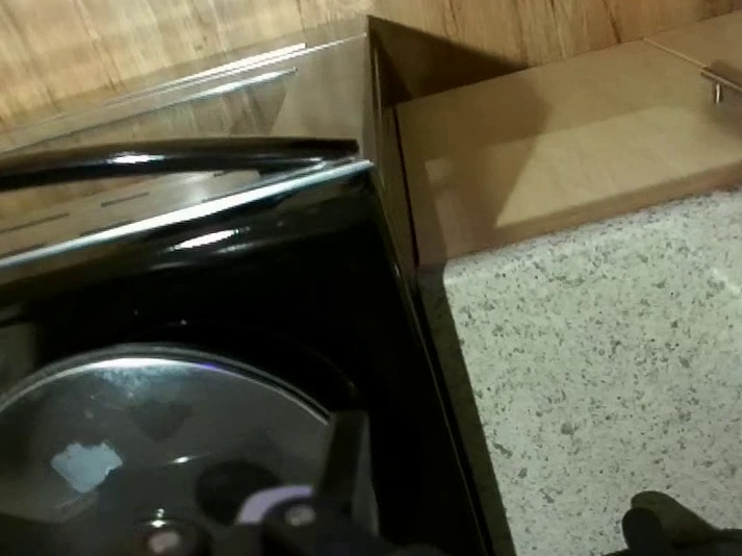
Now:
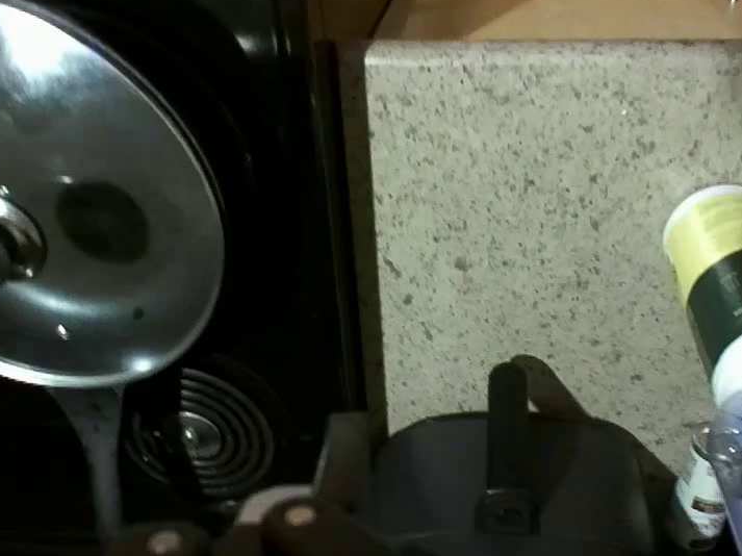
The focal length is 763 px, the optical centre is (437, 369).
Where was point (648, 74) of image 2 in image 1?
[705, 226]
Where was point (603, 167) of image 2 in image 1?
[681, 312]
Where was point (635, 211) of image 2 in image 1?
[720, 341]
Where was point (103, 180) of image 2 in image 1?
[231, 458]
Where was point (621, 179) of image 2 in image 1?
[701, 318]
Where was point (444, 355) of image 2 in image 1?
[567, 512]
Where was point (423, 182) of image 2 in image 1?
[517, 369]
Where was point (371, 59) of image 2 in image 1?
[449, 280]
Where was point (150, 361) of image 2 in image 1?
out of view
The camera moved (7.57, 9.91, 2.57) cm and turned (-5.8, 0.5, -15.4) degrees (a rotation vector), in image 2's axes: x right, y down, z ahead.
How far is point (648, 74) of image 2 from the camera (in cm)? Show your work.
Same point in image 1: (705, 226)
Lens distortion: small
Corrected for the turn = (705, 226) rotated by (5.8, -0.5, 15.4) degrees = (742, 223)
Disparity in y = 223 − 74 = 149 px
Pixels from centre = 223 − 369 = -146 px
Depth = (focal length × move down − pixels from centre × move ahead) / disparity = (763 × 9.91 − (-146) × 2.57) / 149 = (7561.33 − (-375.22)) / 149 = 7936.55 / 149 = 53.3 cm
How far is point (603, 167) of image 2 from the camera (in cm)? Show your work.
Same point in image 1: (681, 312)
Lens distortion: small
Corrected for the turn = (681, 312) rotated by (5.8, -0.5, 15.4) degrees = (693, 301)
Disparity in y = 301 − 167 = 134 px
Pixels from centre = 301 − 369 = -68 px
Depth = (focal length × move down − pixels from centre × move ahead) / disparity = (763 × 9.91 − (-68) × 2.57) / 134 = (7561.33 − (-174.76)) / 134 = 7736.09 / 134 = 57.7 cm
